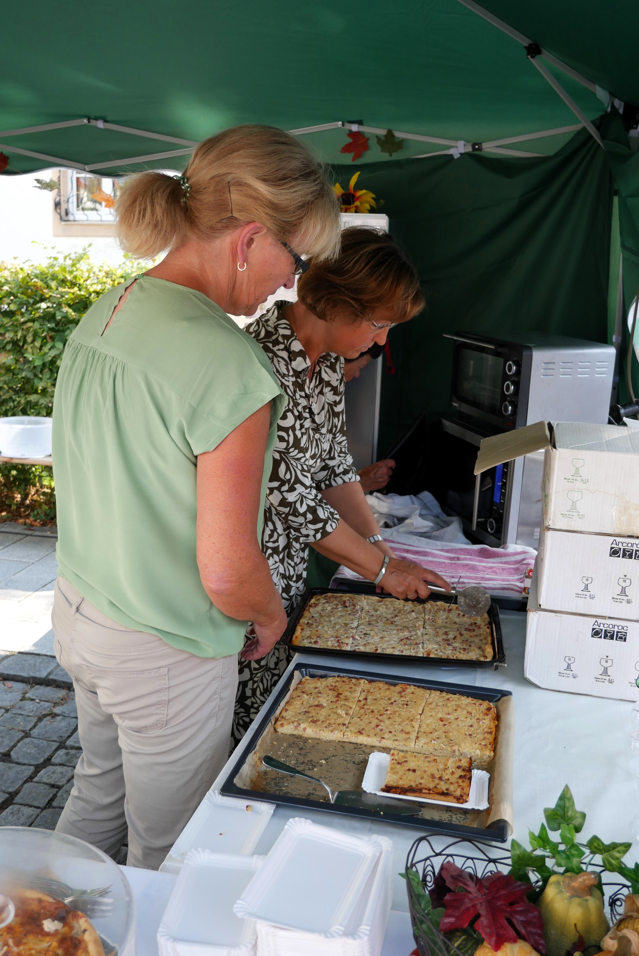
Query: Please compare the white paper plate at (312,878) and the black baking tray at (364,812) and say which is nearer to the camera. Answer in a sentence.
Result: The nearer to the camera, of the white paper plate at (312,878) and the black baking tray at (364,812), is the white paper plate.
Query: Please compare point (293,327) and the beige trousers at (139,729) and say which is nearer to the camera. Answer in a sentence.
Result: The nearer to the camera, of point (293,327) and the beige trousers at (139,729), is the beige trousers at (139,729).
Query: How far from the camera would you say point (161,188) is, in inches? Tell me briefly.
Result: The camera is separated from point (161,188) by 67.2 inches.
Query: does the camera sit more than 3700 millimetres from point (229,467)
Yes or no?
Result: No
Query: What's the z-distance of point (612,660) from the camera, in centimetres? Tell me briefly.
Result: Point (612,660) lies at roughly 187.6 centimetres from the camera.
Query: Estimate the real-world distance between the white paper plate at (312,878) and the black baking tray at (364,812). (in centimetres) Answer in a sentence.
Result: The straight-line distance between the white paper plate at (312,878) and the black baking tray at (364,812) is 29.3 centimetres.
